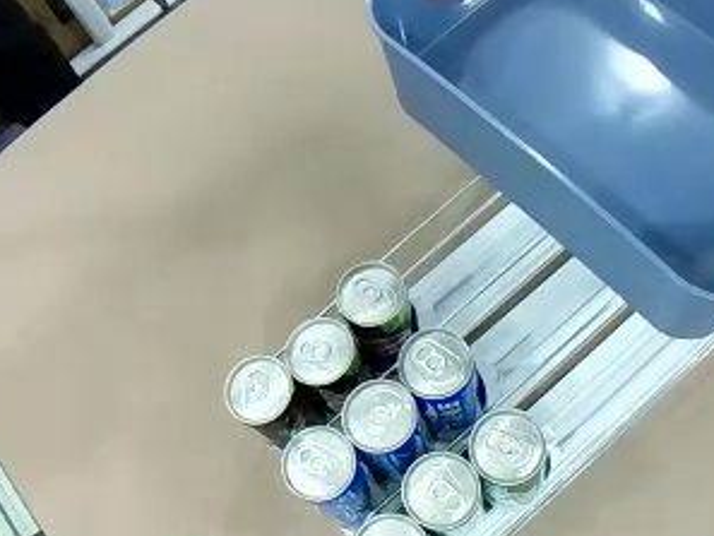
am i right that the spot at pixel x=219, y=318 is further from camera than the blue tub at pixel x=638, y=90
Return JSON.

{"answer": true}

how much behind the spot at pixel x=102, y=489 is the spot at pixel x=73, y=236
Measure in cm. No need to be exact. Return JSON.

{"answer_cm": 11}

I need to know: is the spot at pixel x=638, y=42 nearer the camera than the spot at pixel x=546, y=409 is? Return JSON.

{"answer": true}

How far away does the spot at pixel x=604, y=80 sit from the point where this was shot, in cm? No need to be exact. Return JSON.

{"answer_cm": 55}

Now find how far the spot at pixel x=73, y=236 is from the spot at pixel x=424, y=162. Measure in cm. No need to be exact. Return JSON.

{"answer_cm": 36}

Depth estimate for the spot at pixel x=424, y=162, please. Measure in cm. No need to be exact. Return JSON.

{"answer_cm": 81}

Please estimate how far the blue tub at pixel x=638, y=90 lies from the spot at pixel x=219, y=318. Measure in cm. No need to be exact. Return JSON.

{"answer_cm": 43}

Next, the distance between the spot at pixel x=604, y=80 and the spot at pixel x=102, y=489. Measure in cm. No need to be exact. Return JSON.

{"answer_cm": 55}

